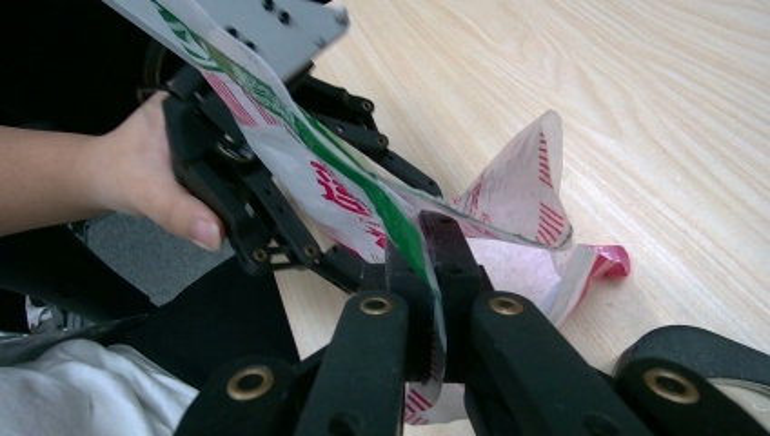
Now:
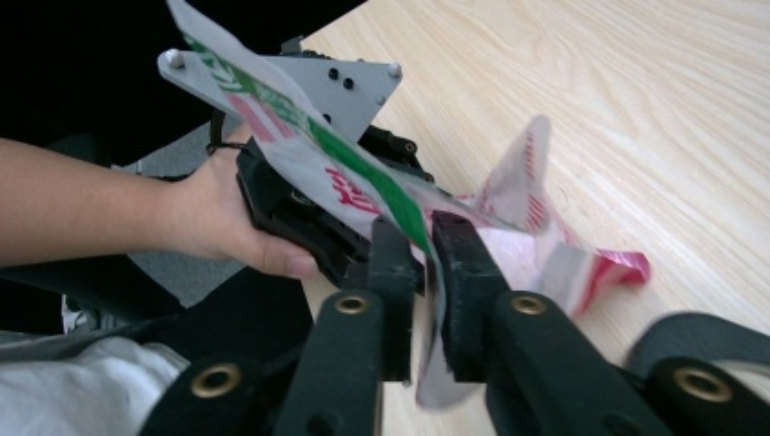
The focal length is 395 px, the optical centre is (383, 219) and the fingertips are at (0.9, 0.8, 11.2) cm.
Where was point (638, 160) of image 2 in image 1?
[622, 163]
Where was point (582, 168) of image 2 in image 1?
[567, 169]
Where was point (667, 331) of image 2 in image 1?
[656, 343]
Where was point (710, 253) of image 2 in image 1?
[693, 258]
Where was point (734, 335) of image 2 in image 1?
[724, 349]
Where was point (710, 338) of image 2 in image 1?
[700, 352]
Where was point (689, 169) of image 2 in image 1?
[672, 173]
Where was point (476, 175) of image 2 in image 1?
[459, 174]
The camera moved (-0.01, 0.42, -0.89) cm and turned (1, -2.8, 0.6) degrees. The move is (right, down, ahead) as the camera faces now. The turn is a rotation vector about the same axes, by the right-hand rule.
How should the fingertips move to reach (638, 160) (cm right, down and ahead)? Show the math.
Same point in image 1: (622, 163)
Lens distortion: small
Corrected for the turn = (622, 163) rotated by (-1, 2.8, -0.6) degrees = (648, 166)
Parallax in x = 648 − 638 = 10 px
Pixels from centre = 648 − 383 = 265 px
Depth = (focal length × move right − pixels from centre × move ahead) ÷ parallax = (395 × (-0.01) − 265 × (-0.89)) ÷ 10 = (-3.95 − (-235.85)) ÷ 10 = 231.9 ÷ 10 = 23.2 cm
Right of the camera = (x − centre x) × depth ÷ focal length = (638 − 383) × 23.2 ÷ 395 = 15.0 cm
Down from the camera = (y − centre y) × depth ÷ focal length = (160 − 219) × 23.2 ÷ 395 = -3.5 cm
From the fingertips = (right, down, depth) − fingertips = (15.0, -3.5, 23.2) − (0.9, 0.8, 11.2) = (14.1, -4.3, 12.0) cm
Between the fingers? no
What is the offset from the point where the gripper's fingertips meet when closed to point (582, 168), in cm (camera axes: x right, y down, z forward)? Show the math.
Same point in image 1: (567, 169)
Lens distortion: small
Corrected for the turn = (567, 169) rotated by (-1, 2.8, -0.6) degrees = (590, 173)
Parallax in x = 590 − 582 = 8 px, too small to triangulate
Depth by eye ≈ 24.8 cm
Right of the camera = (x − centre x) × depth ÷ focal length = (582 − 383) × 24.8 ÷ 395 = 12.5 cm
Down from the camera = (y − centre y) × depth ÷ focal length = (168 − 219) × 24.8 ÷ 395 = -3.2 cm
From the fingertips = (right, down, depth) − fingertips = (12.5, -3.2, 24.8) − (0.9, 0.8, 11.2) = (11.6, -4.0, 13.6) cm
Between the fingers? no
